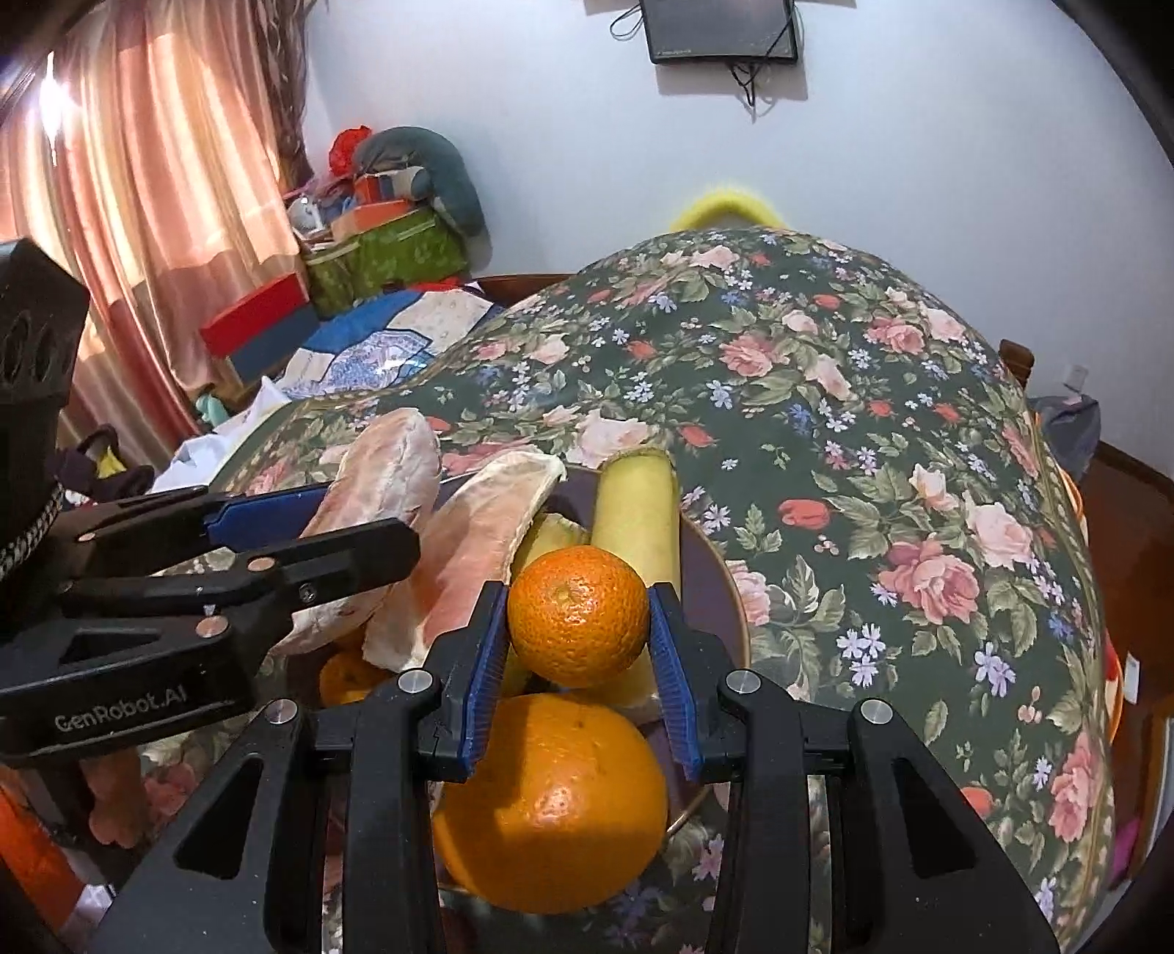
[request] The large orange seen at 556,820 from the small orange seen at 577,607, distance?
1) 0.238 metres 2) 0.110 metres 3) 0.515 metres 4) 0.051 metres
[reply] 4
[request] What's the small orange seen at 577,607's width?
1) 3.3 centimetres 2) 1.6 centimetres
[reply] 1
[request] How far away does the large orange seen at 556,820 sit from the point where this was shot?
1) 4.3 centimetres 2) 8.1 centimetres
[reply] 2
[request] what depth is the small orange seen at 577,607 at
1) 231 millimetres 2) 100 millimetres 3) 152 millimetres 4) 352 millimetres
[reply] 2
